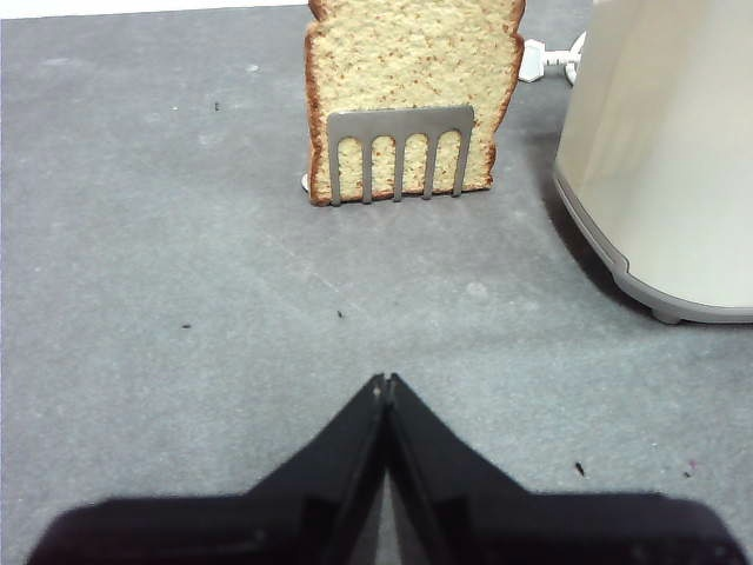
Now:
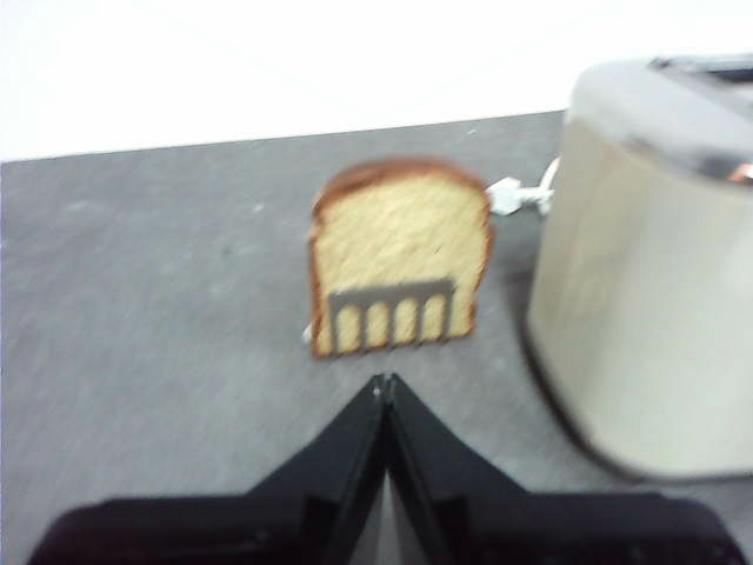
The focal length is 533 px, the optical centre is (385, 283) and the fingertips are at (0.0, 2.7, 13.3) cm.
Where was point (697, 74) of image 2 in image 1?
out of view
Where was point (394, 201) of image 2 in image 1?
out of view
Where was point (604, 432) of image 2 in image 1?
[640, 270]
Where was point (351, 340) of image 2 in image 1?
[353, 185]
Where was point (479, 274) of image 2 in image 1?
[502, 108]
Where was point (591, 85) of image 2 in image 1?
out of view
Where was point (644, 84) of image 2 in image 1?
out of view
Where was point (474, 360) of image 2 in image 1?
[492, 213]
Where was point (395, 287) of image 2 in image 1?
[406, 114]
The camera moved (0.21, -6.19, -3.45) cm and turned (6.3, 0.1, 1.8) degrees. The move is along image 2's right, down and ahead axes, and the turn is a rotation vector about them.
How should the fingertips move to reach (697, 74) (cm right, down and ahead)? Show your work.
Match in image 1: out of view, so can't triangulate
Estimated depth ≈ 24.8 cm
Right of the camera ≈ 14.4 cm
Down from the camera ≈ -9.6 cm
Offset = (right, down, depth) - fingertips = (14.4, -9.6, 24.8) - (0.0, 2.7, 13.3) = (14.4, -12.3, 11.5) cm
Between the fingers? no
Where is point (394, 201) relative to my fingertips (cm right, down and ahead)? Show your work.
Match in image 1: out of view, so can't triangulate
Estimated depth ≈ 29.0 cm
Right of the camera = (x - centre x) · depth / focal length = (394 - 385) · 29.0 / 533 = 0.5 cm
Down from the camera = (y - centre y) · depth / focal length = (201 - 283) · 29.0 / 533 = -4.5 cm
Offset = (right, down, depth) - fingertips = (0.5, -4.5, 29.0) - (0.0, 2.7, 13.3) = (0.5, -7.2, 15.7) cm
Between the fingers? no
